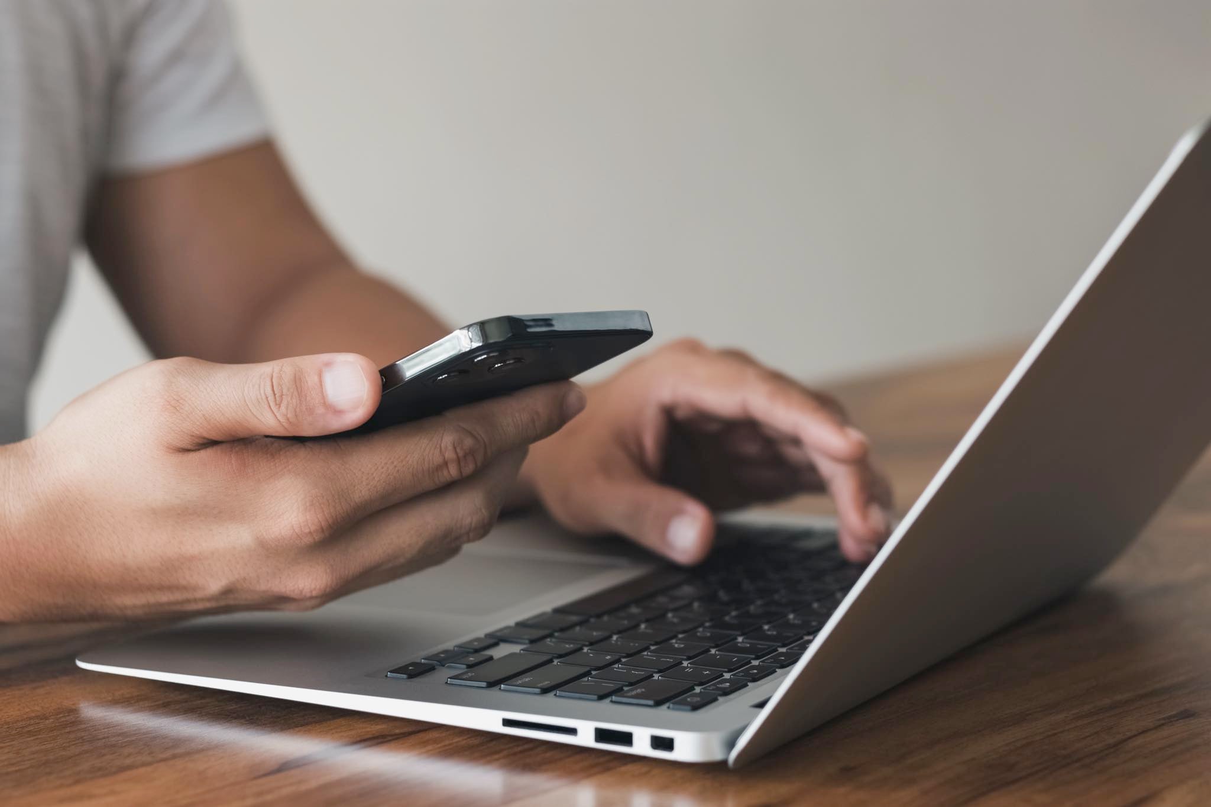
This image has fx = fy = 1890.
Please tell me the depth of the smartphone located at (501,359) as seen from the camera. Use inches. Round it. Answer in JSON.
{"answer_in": 29}

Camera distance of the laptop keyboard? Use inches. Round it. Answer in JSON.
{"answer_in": 32}

